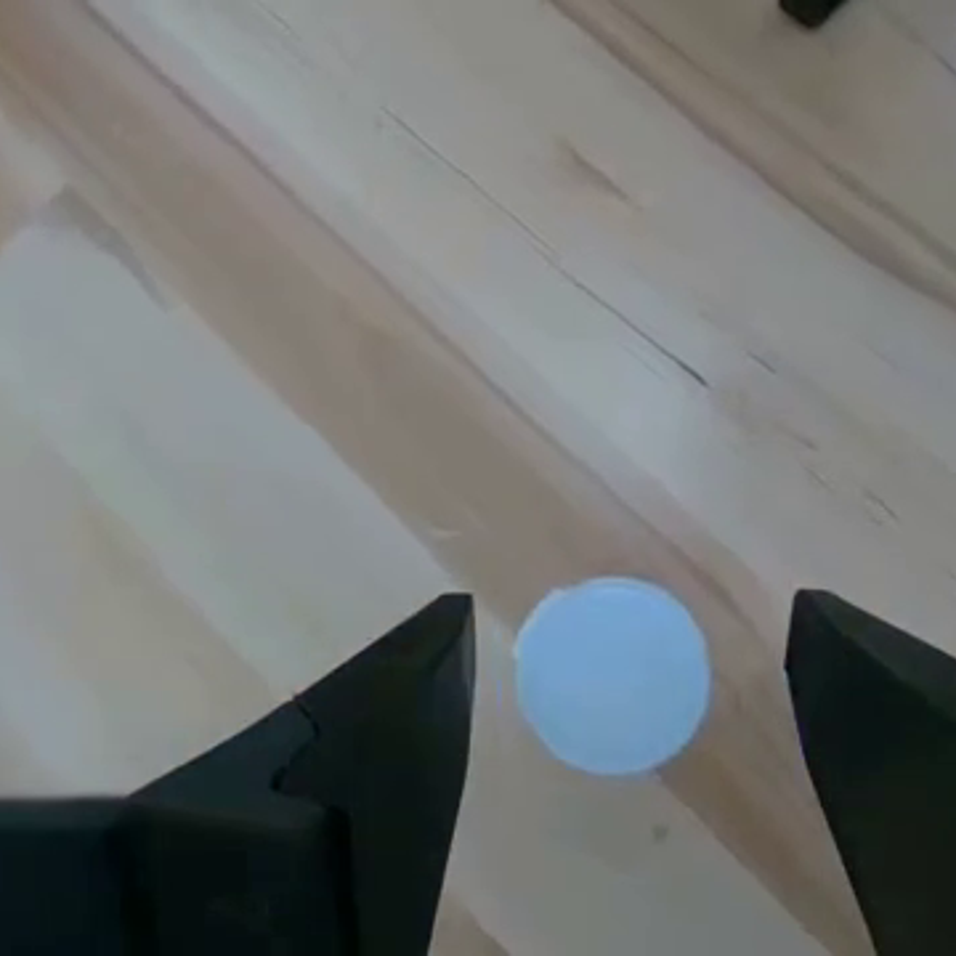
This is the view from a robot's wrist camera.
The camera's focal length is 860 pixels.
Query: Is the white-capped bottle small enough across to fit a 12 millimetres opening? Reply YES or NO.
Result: NO
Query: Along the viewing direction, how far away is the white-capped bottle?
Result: around 114 millimetres
